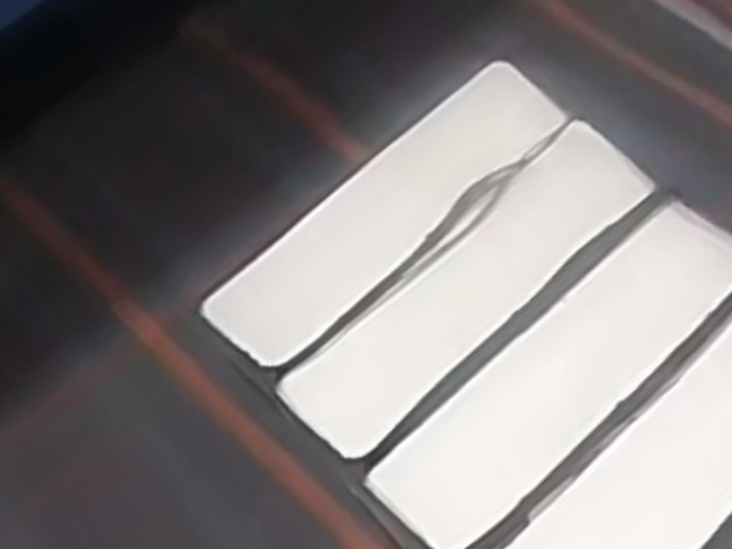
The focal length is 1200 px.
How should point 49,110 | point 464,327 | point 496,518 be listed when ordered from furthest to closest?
point 49,110 > point 464,327 > point 496,518

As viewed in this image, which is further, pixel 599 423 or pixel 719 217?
pixel 719 217

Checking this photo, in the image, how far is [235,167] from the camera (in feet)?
1.97

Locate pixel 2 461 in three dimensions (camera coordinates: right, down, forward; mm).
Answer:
(-153, 78, 496)

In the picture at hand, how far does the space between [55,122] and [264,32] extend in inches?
4.73

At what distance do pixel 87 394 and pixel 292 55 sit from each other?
0.22 m

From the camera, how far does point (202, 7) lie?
0.64 meters

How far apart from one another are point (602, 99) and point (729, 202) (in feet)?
0.27

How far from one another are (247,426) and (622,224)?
0.656 ft

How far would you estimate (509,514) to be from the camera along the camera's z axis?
488mm

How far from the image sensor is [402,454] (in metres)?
0.51

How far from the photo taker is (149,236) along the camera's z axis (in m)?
0.57

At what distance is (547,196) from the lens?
572 mm

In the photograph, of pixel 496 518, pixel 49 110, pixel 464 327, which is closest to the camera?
pixel 496 518

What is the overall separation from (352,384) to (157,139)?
0.17 m

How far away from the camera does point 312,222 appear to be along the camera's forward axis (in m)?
0.57

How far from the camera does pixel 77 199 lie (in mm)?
575

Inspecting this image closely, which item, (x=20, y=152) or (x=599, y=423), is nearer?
(x=599, y=423)

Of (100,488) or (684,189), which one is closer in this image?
(100,488)

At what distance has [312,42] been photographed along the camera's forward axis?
63.6 centimetres

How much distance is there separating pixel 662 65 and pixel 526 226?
4.44 inches

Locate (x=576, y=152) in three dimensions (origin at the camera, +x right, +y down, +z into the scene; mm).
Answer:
(100, -58, 578)

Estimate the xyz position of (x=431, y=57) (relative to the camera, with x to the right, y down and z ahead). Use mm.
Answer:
(34, -114, 632)
